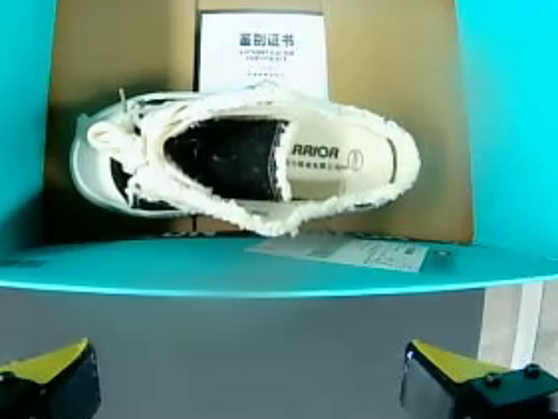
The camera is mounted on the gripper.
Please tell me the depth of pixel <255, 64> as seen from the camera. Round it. 35 centimetres
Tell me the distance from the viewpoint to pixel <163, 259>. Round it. 25 centimetres
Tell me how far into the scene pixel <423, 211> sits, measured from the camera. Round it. 35 centimetres
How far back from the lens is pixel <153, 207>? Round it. 29 centimetres
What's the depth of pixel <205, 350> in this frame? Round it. 35 centimetres
